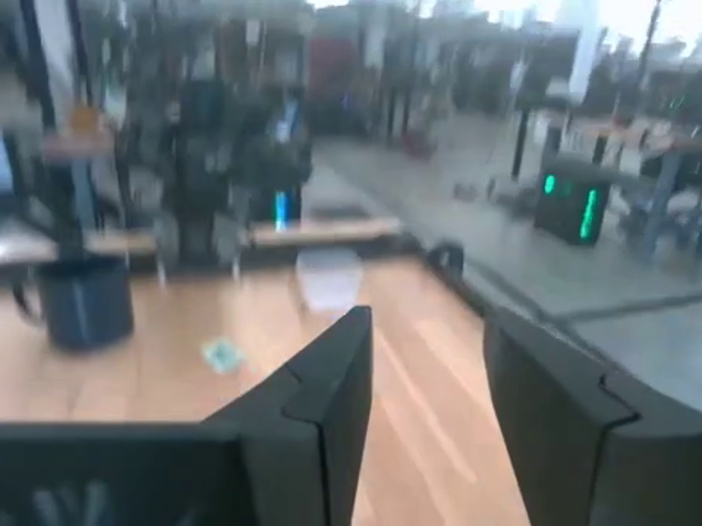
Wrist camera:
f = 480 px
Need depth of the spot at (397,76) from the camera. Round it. 4.5 m
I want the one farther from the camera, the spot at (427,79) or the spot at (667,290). The spot at (427,79)
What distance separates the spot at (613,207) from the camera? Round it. 4.1 m
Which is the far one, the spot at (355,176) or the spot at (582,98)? The spot at (355,176)
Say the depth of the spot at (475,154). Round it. 4.5 m
